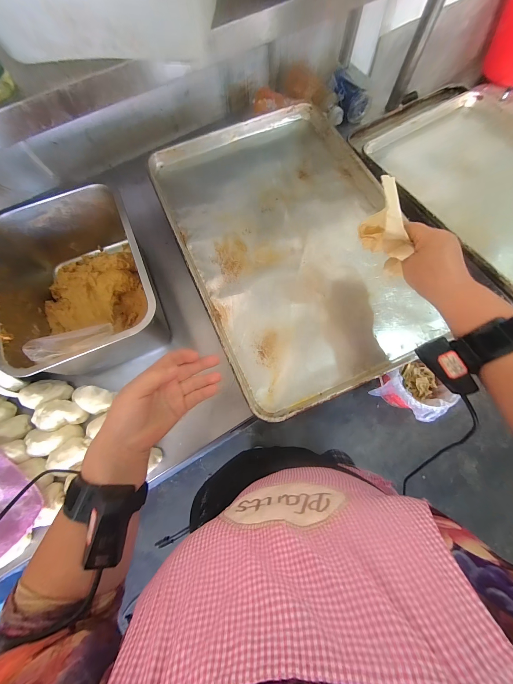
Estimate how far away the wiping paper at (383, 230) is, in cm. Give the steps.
Edges: (381, 177), (404, 261)
Physical span ≈ 11.4 cm
Span in the image = √((404 - 381)² + (261 - 177)²) = 87 px
Focal length ≈ 260 px
Distance from the camera = focal length × physical span / span in the image = 260 × 11.4 / 87 = 34.1 cm
